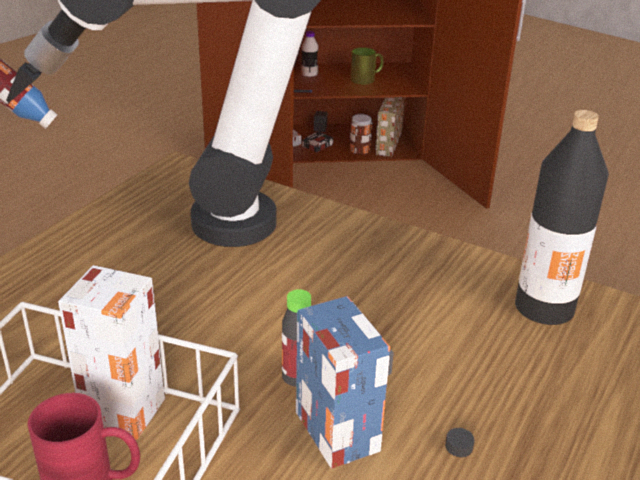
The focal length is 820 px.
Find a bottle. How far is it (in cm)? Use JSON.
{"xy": [562, 224], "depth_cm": 110.3}
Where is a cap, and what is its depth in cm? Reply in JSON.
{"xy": [459, 442], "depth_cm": 97.8}
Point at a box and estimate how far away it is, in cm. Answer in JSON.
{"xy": [341, 380], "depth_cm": 88.7}
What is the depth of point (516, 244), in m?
2.512
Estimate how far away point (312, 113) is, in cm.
315.5
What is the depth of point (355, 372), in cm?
89.1
